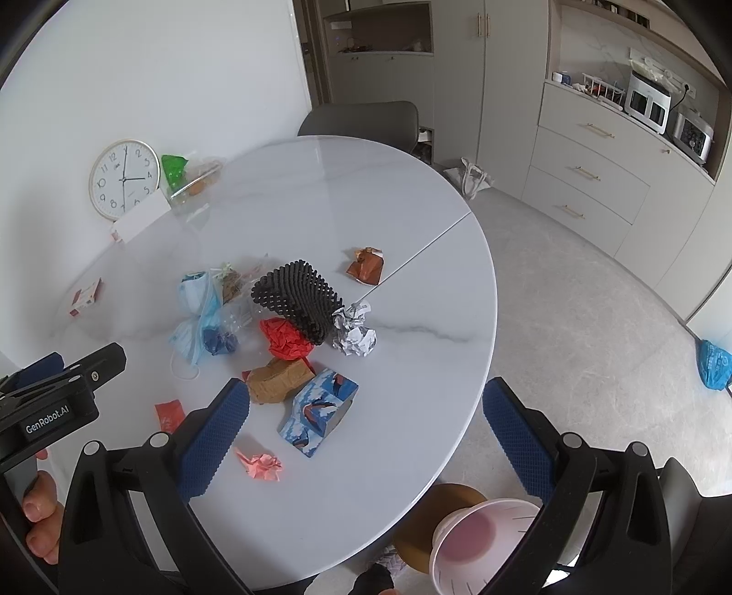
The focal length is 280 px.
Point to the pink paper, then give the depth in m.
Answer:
(261, 465), 0.273 m

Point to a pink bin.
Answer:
(481, 545)

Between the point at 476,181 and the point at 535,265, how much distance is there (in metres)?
0.76

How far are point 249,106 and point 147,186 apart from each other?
1.428 feet

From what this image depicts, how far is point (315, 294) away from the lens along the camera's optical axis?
0.34 metres

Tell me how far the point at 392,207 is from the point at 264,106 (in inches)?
27.20

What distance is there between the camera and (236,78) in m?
0.63

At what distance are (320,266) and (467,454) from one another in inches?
33.80

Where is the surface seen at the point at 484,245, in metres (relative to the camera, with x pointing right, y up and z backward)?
(0.207, 0.098, -0.454)

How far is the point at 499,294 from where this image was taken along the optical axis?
127.1 centimetres

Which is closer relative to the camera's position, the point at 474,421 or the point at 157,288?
the point at 157,288

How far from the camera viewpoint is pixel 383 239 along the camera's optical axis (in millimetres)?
484

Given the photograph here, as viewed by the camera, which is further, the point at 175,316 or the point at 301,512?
the point at 175,316

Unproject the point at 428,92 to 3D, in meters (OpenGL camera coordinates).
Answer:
(0.454, 1.504, -1.585)

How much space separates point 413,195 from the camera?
0.56 m

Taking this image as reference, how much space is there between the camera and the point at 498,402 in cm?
9.1

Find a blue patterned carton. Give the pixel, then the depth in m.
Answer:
[320,412], 0.288 m

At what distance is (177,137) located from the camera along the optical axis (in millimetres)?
629

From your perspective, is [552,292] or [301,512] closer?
[301,512]

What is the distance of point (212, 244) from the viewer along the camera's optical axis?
1.759ft
